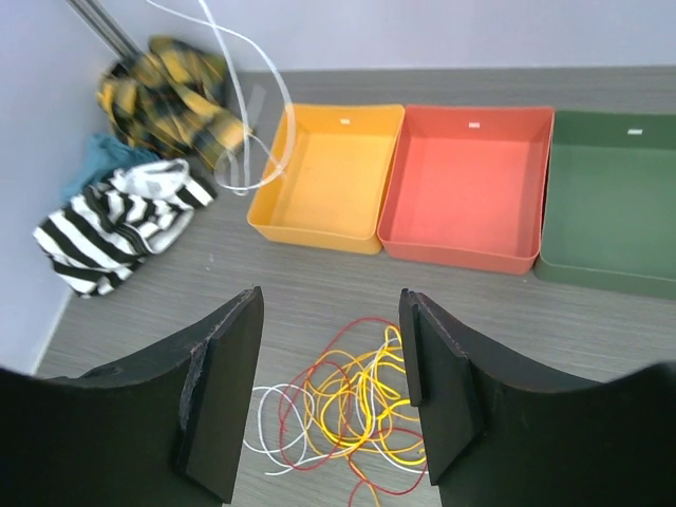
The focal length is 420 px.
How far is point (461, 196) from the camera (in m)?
0.552
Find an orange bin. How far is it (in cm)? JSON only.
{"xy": [466, 192], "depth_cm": 55.3}
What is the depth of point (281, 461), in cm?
49.1
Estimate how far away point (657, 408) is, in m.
0.037
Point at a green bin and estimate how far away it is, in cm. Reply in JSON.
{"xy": [608, 229], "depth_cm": 48.5}
